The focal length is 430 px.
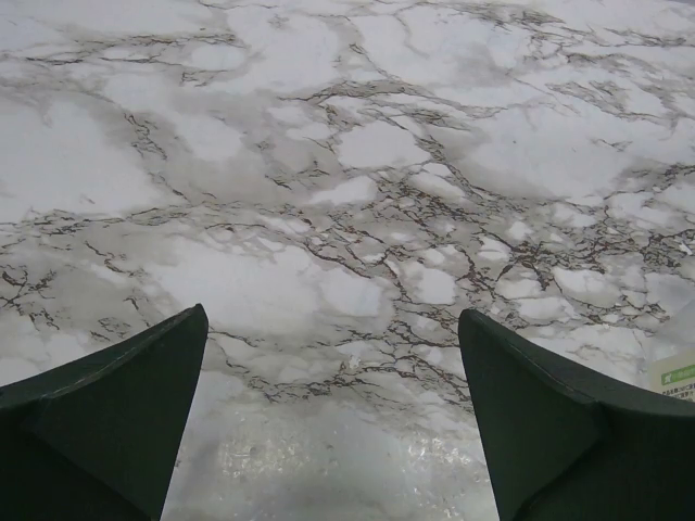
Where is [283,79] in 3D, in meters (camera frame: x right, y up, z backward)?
(-0.044, 0.123, -0.281)

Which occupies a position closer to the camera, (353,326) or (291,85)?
(353,326)

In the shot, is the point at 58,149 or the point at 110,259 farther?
the point at 58,149

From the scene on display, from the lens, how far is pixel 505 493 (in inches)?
4.26

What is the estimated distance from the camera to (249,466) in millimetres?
170

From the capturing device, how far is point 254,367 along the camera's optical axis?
18.9 centimetres

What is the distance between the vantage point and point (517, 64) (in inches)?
13.06

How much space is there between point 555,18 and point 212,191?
1.135 ft

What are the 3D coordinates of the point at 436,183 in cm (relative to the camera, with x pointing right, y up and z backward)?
(5.1, 5.0, -25.8)

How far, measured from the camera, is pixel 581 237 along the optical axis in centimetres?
25.6

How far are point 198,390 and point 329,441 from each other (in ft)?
0.20

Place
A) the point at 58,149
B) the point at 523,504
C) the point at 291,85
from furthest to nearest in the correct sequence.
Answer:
the point at 291,85 → the point at 58,149 → the point at 523,504

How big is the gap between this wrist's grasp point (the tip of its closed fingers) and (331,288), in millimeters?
65

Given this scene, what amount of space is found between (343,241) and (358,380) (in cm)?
7.4

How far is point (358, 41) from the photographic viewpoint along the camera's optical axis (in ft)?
1.03

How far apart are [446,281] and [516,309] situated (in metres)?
0.04

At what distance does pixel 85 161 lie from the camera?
22.7 cm

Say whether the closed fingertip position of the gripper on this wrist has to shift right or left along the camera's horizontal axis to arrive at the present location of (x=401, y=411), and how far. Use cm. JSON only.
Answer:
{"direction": "right", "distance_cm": 2.9}

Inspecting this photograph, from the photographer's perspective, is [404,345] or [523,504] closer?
[523,504]

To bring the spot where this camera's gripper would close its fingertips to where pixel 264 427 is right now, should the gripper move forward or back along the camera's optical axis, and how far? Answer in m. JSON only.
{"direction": "forward", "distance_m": 0.029}

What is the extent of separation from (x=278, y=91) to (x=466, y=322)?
0.20 metres

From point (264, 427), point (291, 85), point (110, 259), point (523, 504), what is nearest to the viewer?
point (523, 504)

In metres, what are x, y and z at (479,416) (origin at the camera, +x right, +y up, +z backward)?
(0.039, -0.046, -0.129)

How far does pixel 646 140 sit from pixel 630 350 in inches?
7.01

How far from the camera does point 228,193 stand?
0.23 meters

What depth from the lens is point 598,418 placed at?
2.68 inches

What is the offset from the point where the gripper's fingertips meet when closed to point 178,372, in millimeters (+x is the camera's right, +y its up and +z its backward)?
(-44, -13, 24)
